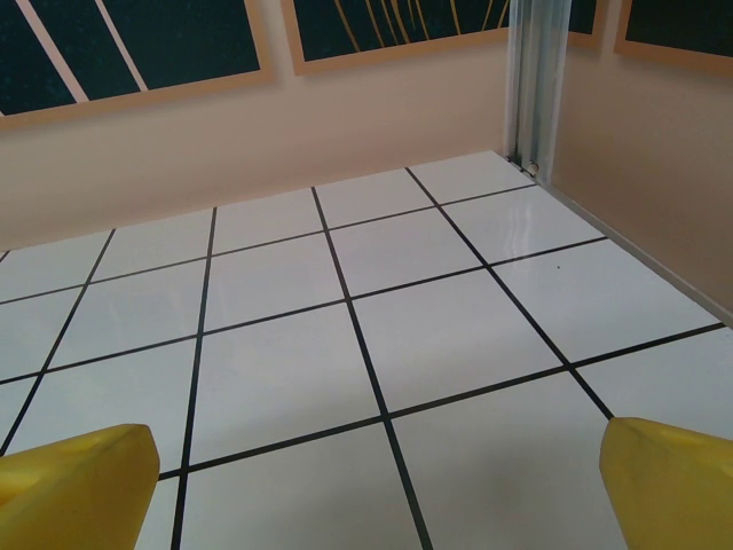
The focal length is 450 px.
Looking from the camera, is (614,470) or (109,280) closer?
(614,470)

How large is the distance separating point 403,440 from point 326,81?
0.36 m

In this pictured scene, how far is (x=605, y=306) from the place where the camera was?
0.886ft

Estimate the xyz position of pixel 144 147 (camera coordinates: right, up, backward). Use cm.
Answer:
(-21.7, 13.0, -44.1)

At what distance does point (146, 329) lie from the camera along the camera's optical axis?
1.009ft

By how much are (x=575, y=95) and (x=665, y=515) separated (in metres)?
0.45

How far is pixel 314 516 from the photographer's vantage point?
190 mm

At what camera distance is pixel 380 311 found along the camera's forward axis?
0.29 meters

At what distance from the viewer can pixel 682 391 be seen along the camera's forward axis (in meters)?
0.22

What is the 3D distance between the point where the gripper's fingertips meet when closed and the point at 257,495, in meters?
0.13

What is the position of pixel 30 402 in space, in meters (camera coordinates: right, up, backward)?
(-0.198, -0.073, -0.264)

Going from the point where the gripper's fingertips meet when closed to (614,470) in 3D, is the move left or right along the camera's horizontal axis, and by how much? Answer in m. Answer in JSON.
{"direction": "right", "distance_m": 0.047}

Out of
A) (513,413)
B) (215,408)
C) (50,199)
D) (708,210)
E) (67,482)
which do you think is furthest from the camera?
(50,199)

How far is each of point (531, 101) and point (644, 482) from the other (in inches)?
18.68

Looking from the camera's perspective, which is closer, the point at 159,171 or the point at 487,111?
the point at 159,171

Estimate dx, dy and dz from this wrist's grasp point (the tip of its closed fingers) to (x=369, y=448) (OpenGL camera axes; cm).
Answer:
(-0.1, -4.5, -12.0)

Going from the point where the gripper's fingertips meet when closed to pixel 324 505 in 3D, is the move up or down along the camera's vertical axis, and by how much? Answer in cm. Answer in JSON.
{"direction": "down", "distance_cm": 6.2}

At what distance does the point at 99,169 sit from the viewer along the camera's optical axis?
0.44 m

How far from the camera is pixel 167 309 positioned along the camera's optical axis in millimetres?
323

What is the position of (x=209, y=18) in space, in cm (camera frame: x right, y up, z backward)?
(-14.0, 23.2, -39.9)

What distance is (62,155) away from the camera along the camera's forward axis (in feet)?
1.41

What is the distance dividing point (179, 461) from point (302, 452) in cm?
6.1

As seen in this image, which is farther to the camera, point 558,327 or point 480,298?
point 480,298

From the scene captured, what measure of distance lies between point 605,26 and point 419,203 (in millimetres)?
215

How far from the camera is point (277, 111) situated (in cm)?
45.0

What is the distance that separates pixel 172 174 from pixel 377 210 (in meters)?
0.22

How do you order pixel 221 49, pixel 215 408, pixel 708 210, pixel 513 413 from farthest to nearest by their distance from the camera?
pixel 221 49, pixel 708 210, pixel 215 408, pixel 513 413
